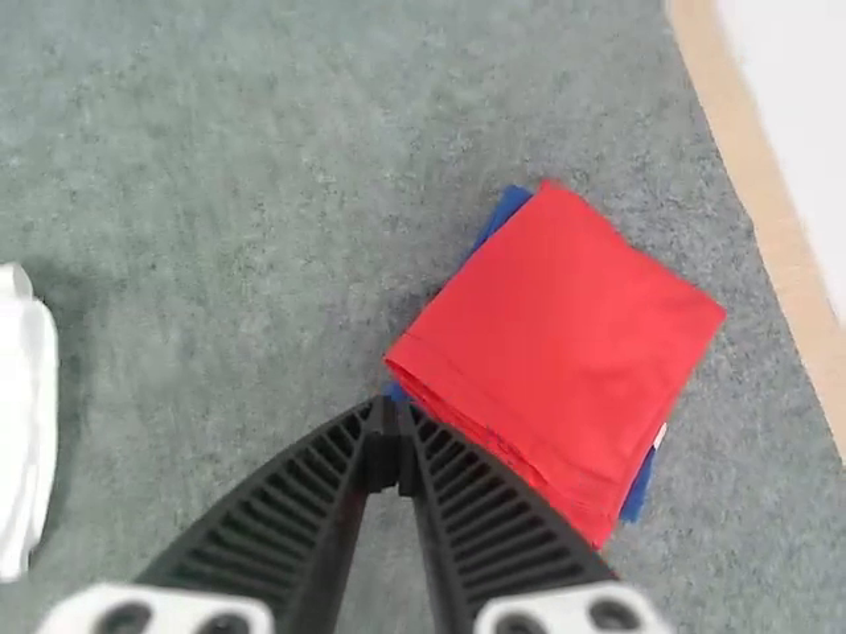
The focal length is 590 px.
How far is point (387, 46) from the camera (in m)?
0.402
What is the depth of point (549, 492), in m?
0.310
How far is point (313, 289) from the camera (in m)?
0.348
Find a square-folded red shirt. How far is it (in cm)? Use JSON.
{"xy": [557, 350], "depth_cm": 33.4}
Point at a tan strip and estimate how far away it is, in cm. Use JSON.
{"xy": [727, 102], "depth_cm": 47.1}
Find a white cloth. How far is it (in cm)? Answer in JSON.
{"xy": [28, 329], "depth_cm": 29.2}
